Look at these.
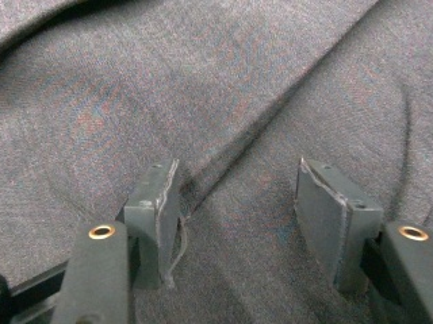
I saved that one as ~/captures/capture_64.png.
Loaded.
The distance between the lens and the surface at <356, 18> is 12.1 cm.
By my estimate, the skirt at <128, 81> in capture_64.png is 9.6 cm from the camera.
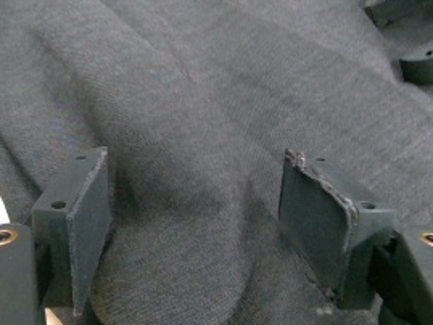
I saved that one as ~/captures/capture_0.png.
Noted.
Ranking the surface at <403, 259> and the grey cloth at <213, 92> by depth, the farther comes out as the grey cloth at <213, 92>.
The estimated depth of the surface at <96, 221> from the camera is 8.1 cm.
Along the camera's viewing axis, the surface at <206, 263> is 9.6 cm out.
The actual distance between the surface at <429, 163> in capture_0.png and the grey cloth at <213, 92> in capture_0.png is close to 9.1 cm.
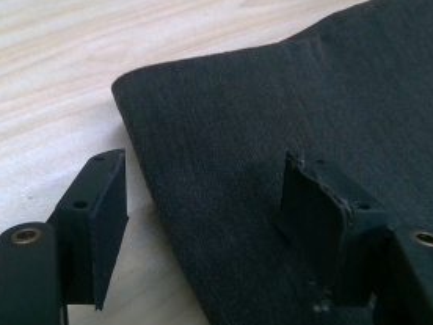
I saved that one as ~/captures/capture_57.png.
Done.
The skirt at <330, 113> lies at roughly 13.5 cm from the camera.
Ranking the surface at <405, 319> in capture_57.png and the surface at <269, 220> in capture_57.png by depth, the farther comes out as the surface at <269, 220> in capture_57.png.
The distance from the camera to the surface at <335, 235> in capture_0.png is 8.0 cm.
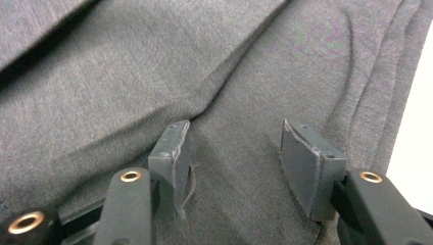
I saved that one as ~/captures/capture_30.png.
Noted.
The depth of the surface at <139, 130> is 9.6 cm.
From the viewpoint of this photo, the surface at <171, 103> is 9.9 cm away.
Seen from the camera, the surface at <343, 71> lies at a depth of 11.8 cm.
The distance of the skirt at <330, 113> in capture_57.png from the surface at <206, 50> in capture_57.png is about 6.2 cm.
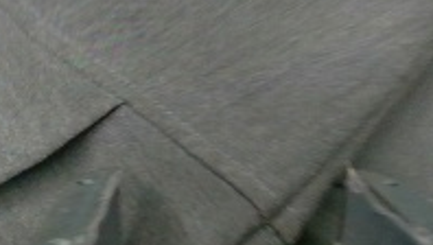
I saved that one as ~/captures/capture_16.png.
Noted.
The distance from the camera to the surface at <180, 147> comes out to 13.6 cm.
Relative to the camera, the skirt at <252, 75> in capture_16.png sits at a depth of 14.9 cm.
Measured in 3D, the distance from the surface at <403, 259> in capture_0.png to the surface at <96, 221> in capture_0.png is 6.4 cm.
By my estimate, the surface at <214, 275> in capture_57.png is 9.0 cm from the camera.
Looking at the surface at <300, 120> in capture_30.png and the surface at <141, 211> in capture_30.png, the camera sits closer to the surface at <141, 211> in capture_30.png.
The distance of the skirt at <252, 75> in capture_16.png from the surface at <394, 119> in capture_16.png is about 4.3 cm.
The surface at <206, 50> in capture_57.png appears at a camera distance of 15.8 cm.
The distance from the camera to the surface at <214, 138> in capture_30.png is 10.2 cm.
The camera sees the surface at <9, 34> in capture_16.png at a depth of 17.6 cm.
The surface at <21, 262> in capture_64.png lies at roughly 8.2 cm from the camera.
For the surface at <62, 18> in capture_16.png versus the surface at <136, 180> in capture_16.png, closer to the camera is the surface at <136, 180> in capture_16.png.
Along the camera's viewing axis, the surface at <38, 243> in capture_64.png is 8.4 cm out.
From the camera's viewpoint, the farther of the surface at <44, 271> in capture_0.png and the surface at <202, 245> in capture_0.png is the surface at <202, 245> in capture_0.png.
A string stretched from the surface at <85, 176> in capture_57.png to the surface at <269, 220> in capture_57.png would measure 5.3 cm.
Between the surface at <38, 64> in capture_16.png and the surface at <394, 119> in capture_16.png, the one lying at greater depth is the surface at <38, 64> in capture_16.png.
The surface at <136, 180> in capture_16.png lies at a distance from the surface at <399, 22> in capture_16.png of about 8.9 cm.
